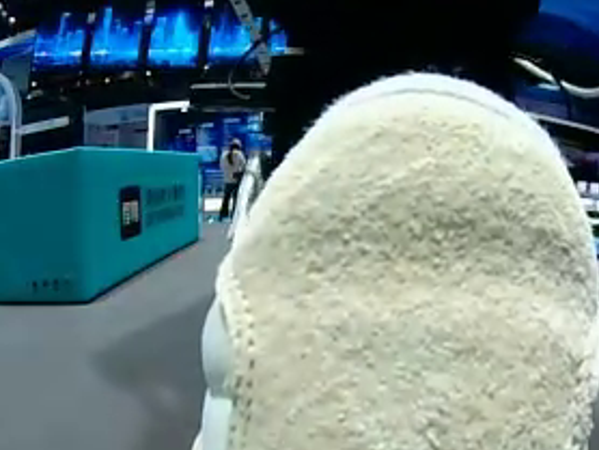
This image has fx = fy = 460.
[INFO] farther from lens, the shoe located at column 404, row 306 or point column 128, row 37: point column 128, row 37
[INFO] closer to viewer point column 212, row 50 vs point column 257, row 371: point column 257, row 371
[INFO] point column 302, row 382 camera depth: 6.2 centimeters
[INFO] point column 141, row 367 z-depth: 25.8 centimeters
[INFO] point column 444, row 354 camera range: 5.8 centimeters
[INFO] point column 354, row 278 camera distance: 6.5 centimeters
